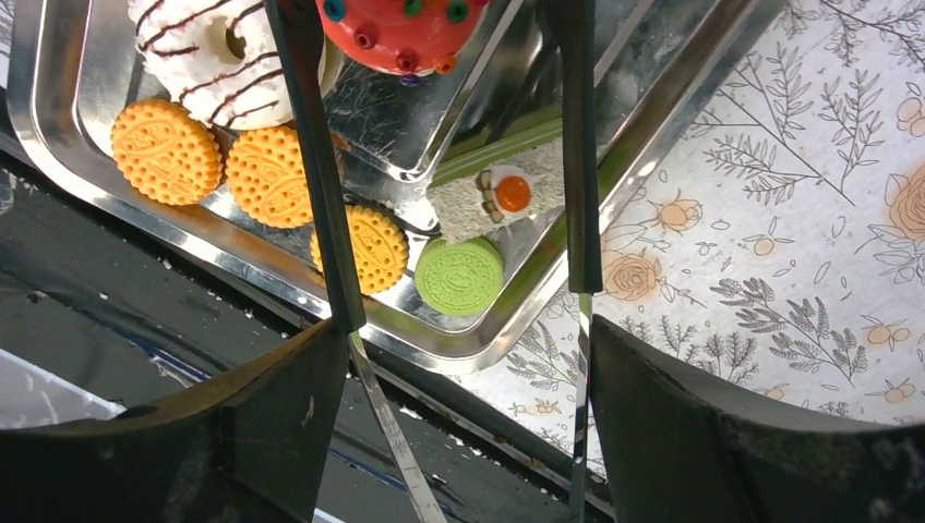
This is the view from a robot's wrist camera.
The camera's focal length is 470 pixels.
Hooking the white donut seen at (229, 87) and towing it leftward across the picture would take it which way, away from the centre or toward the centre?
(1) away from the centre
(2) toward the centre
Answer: (1) away from the centre
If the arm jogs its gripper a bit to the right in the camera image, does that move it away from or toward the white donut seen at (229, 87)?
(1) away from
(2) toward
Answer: (1) away from
